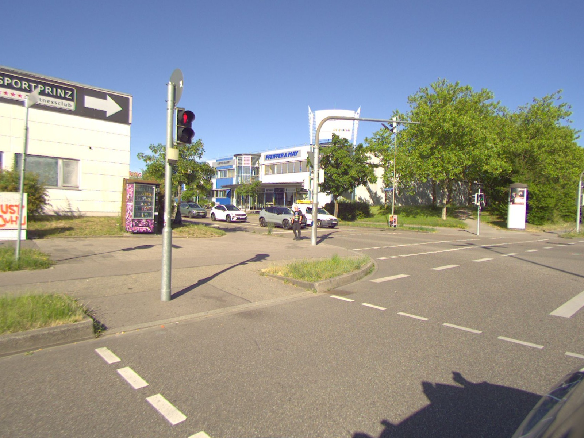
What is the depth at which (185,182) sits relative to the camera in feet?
59.1

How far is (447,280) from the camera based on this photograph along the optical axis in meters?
8.47

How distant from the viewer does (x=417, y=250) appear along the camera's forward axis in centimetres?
1509

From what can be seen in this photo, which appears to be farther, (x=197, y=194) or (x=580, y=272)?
(x=197, y=194)

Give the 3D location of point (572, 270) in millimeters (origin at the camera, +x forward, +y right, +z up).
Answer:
(10589, 7703, -1364)

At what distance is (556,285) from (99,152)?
17866mm

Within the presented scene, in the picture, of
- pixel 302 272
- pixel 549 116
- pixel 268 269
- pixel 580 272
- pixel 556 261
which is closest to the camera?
pixel 302 272

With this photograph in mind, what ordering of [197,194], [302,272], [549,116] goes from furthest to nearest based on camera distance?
1. [197,194]
2. [549,116]
3. [302,272]

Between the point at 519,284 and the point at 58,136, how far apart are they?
17842 millimetres

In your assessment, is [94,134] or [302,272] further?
[94,134]

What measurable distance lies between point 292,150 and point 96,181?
1717 inches

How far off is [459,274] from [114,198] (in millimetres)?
15457

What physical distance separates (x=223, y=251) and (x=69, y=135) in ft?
33.6

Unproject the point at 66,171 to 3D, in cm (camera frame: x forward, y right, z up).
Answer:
(1596, -1040, 209)

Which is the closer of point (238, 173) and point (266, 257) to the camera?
point (266, 257)

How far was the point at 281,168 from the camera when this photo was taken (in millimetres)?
60670

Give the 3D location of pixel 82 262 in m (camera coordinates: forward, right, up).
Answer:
(8.04, -4.83, -0.98)

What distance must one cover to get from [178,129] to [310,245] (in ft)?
33.4

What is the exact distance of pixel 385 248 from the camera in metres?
15.6

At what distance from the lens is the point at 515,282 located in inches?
337

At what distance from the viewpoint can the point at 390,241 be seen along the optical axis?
739 inches

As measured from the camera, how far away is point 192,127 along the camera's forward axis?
6013 millimetres

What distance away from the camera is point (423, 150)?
40.6m
